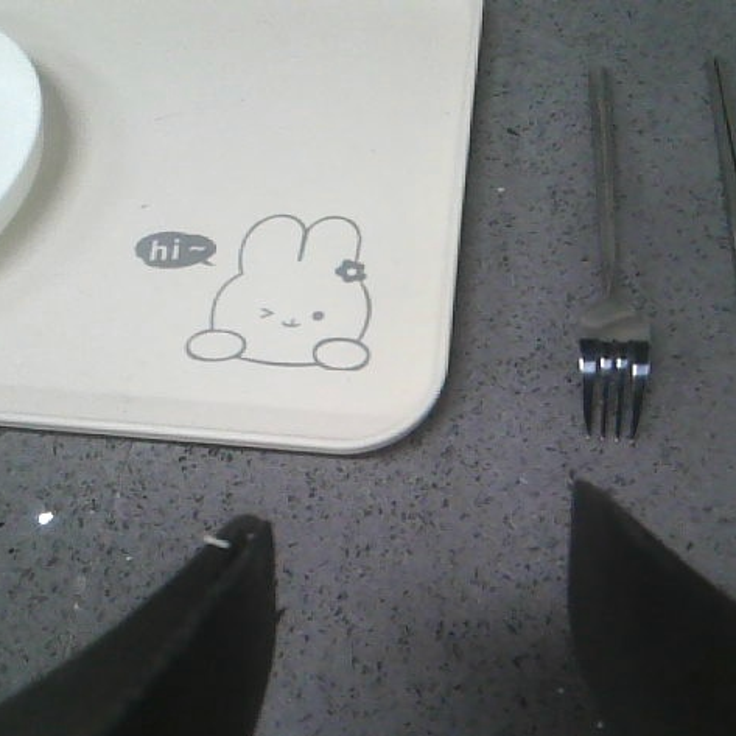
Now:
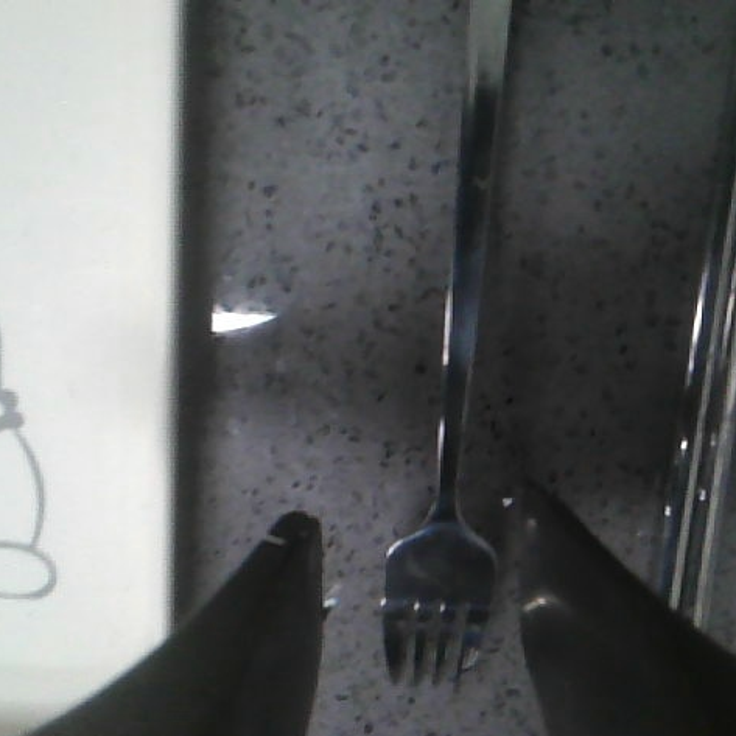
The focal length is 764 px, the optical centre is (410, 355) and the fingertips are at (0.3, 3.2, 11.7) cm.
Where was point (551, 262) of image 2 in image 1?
[648, 214]
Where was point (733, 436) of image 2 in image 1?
out of view
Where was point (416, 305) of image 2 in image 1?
[579, 232]
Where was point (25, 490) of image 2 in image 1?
[360, 310]
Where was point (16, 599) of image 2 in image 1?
[342, 371]
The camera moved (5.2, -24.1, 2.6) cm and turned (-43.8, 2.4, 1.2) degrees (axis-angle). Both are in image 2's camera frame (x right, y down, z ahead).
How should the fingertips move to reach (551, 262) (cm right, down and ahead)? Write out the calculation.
Same point in image 1: (648, 214)
Lens distortion: small
With the camera's turn undone = (648, 214) rotated by (43.8, -2.4, -1.2) degrees = (746, -704)
Shift in y = -704 - 262 = -966 px
Pixels from centre = -704 - 355 = -1059 px
Depth = (focal length × move down - pixels from centre × move ahead) / shift = (764 × (-24.1) - (-1059) × 2.6) / (-966) = (-18412.4 - (-2753.4)) / (-966) = -15659 / (-966) = 16.2 cm
Right of the camera = (x - centre x) × depth / focal length = (551 - 410) × 16.2 / 764 = 3.0 cm
Down from the camera = (y - centre y) × depth / focal length = (262 - 355) × 16.2 / 764 = -2.0 cm
Offset = (right, down, depth) - fingertips = (3.0, -2.0, 16.2) - (0.3, 3.2, 11.7) = (2.7, -5.2, 4.5) cm
Between the fingers? no
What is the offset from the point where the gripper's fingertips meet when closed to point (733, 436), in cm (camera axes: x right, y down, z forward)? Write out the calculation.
Same point in image 1: out of view, so can't triangulate
Estimated depth ≈ 17.0 cm
Right of the camera = (x - centre x) × depth / focal length = (733 - 410) × 17.0 / 764 = 7.2 cm
Down from the camera = (y - centre y) × depth / focal length = (436 - 355) × 17.0 / 764 = 1.8 cm
Offset = (right, down, depth) - fingertips = (7.2, 1.8, 17.0) - (0.3, 3.2, 11.7) = (6.9, -1.4, 5.3) cm
Between the fingers? no
